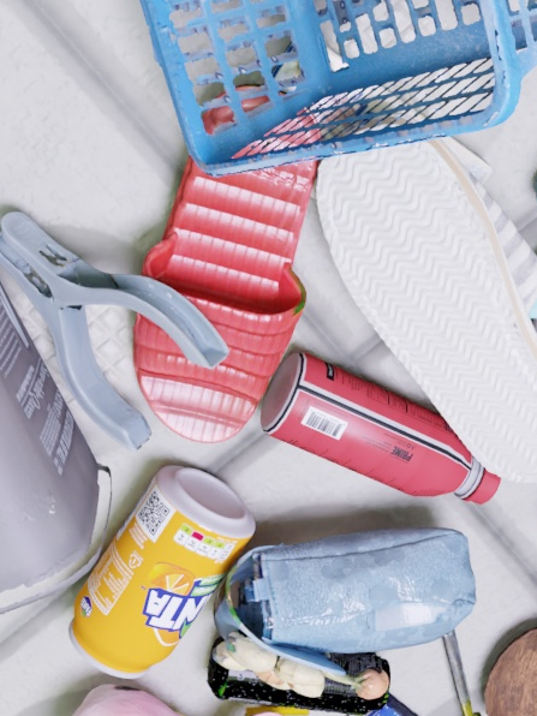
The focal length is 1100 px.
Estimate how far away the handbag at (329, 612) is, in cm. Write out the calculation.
Opposite edges: (216, 625), (475, 589)
Physical size ≈ 18.9 cm
Size in the image = sqrt((475 - 216)^2 + (625 - 589)^2) = 261 px
Depth = focal length * physical size / size in the image = 1100 * 18.9 / 261 = 79.7 cm
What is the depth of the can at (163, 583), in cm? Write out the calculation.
Opposite edges: (220, 479), (95, 665)
Physical size ≈ 15.8 cm
Size in the image = sqrt((220 - 95)^2 + (665 - 479)^2) = 224 px
Depth = focal length * physical size / size in the image = 1100 * 15.8 / 224 = 77.6 cm
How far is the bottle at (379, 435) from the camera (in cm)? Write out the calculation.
Opposite edges: (268, 385), (499, 484)
Physical size ≈ 17.7 cm
Size in the image = sqrt((499 - 268)^2 + (484 - 385)^2) = 251 px
Depth = focal length * physical size / size in the image = 1100 * 17.7 / 251 = 77.6 cm
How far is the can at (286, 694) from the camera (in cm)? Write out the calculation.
Opposite edges: (207, 669), (388, 693)
Physical size ≈ 14.2 cm
Size in the image = sqrt((388 - 207)^2 + (693 - 669)^2) = 183 px
Depth = focal length * physical size / size in the image = 1100 * 14.2 / 183 = 85.4 cm
